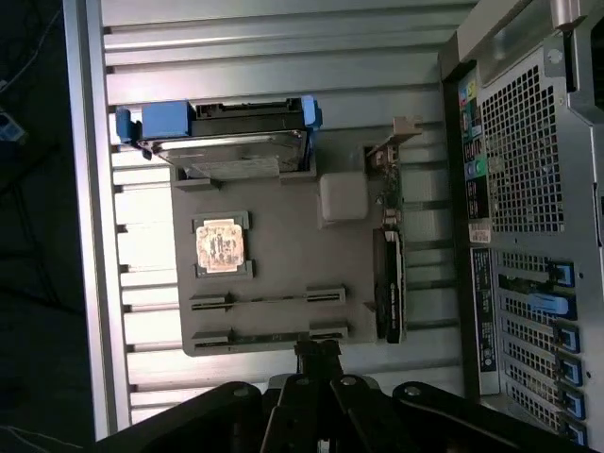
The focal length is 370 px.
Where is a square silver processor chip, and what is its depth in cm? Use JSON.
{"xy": [221, 254], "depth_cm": 34.5}
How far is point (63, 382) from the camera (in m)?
1.160
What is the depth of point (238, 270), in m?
0.349
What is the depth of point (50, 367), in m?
1.160
